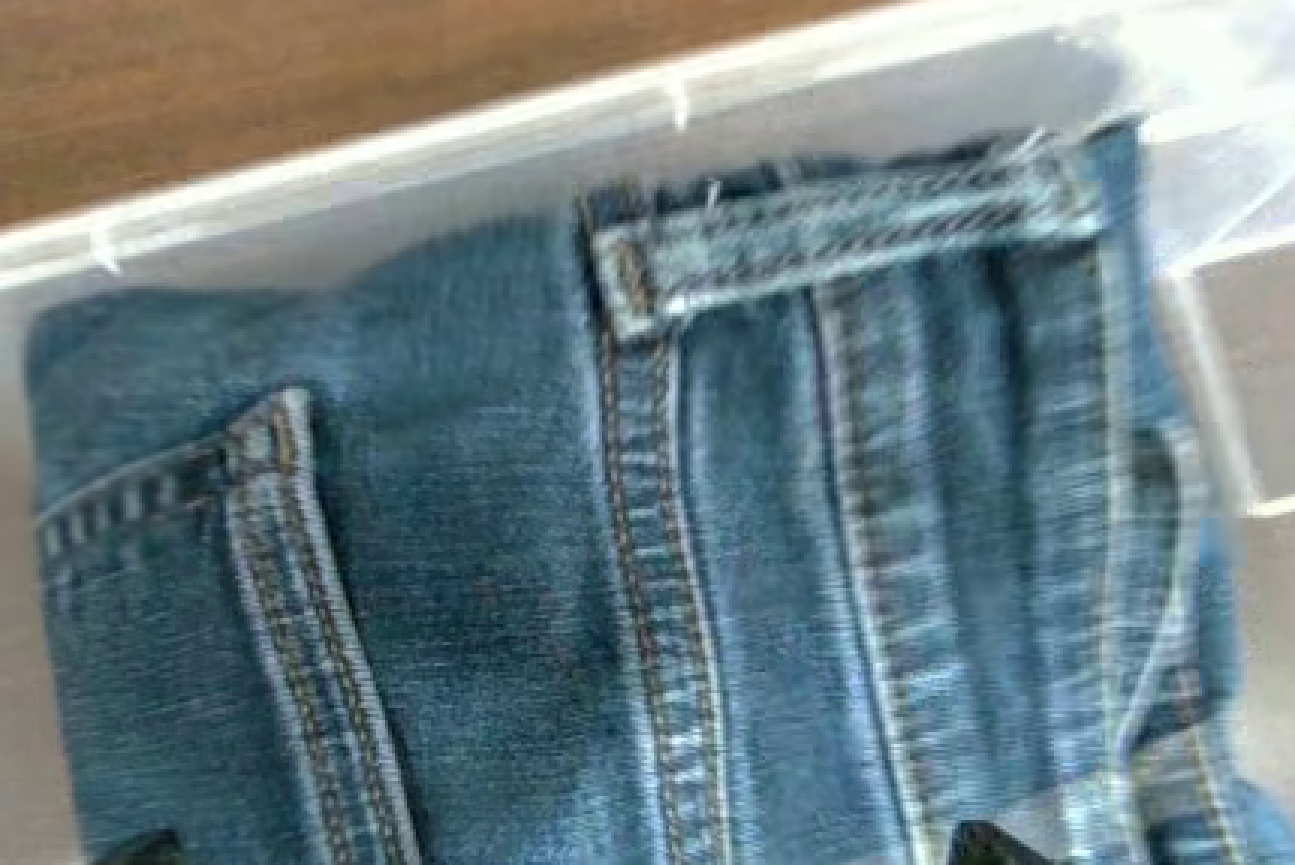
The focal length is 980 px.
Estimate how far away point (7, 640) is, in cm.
27.0
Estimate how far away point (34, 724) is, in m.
0.267
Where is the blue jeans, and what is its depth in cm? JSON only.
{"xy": [636, 565], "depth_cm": 14.9}
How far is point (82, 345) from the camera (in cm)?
14.3
